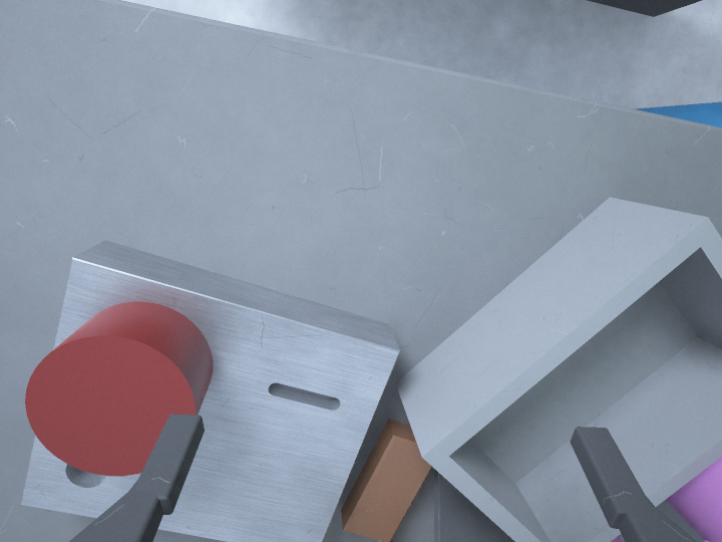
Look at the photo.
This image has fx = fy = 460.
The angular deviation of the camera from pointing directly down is 18°.
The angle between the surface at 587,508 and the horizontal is 90°.
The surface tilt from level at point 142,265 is 90°.
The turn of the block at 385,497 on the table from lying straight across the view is 65°.
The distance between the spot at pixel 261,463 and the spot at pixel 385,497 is 2.8 in.
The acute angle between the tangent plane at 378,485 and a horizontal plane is 0°.
